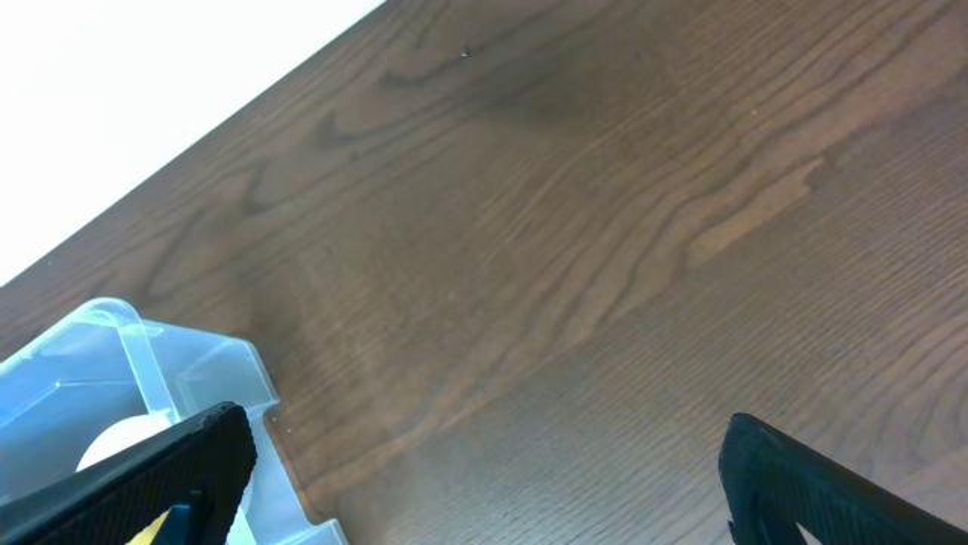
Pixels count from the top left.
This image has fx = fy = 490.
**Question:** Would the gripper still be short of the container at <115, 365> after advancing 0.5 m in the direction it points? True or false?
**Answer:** false

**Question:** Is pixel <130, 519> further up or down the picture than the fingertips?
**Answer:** Pixel <130, 519> is further down in the picture.

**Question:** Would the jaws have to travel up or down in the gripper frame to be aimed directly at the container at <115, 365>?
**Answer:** The gripper should go down.

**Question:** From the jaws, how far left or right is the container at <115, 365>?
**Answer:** My estimate is 0.271 m to the left.

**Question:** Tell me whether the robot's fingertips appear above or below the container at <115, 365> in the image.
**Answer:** In the image, the robot's fingertips are below the container at <115, 365>.

